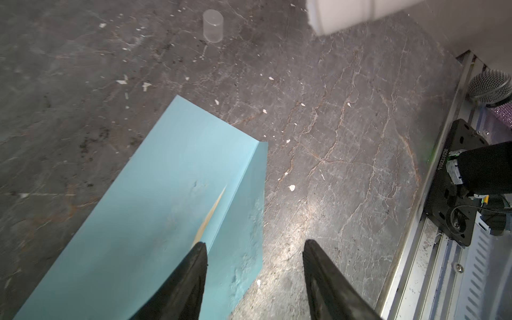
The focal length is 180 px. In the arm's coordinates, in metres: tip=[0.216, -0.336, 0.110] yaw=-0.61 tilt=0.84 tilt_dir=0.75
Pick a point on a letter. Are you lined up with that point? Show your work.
Letter: pixel (213, 213)
Where the gripper would land if lowered straight down: (233, 238)
Error right in the picture ≈ -0.021 m
Error up in the picture ≈ 0.023 m
Picture right, in the arm's axes = (cos(yaw), sin(yaw)) = (cos(-0.61), sin(-0.61)) = (0.820, -0.573)
Picture up, in the arm's axes = (-sin(yaw), cos(yaw)) = (0.573, 0.820)
Move = error right × picture right + error up × picture up = -0.021 × (0.820, -0.573) + 0.023 × (0.573, 0.820) = (-0.004, 0.031) m
New position = tip + move = (0.216, -0.336) + (-0.004, 0.031) = (0.212, -0.305) m
Length of the move = √((-0.004)² + 0.031²) = 0.031 m
Lined up (within 0.02 m)? 0.031 ≥ 0.02, so no
